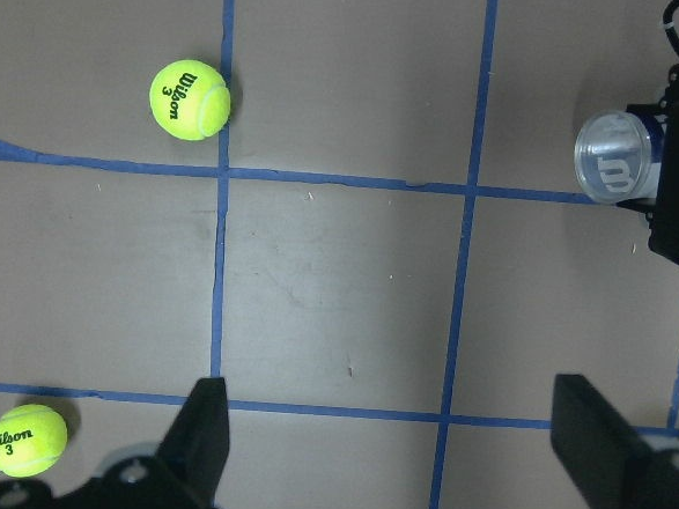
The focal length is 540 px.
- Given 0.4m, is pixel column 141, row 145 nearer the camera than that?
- No.
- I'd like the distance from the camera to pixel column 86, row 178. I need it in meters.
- 0.518m.
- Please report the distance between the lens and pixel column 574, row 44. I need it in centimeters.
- 49.2cm.
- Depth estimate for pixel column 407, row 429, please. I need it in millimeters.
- 562mm.
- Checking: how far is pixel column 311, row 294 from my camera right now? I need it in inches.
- 21.1in.
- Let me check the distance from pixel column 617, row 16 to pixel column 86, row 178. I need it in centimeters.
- 51.6cm.
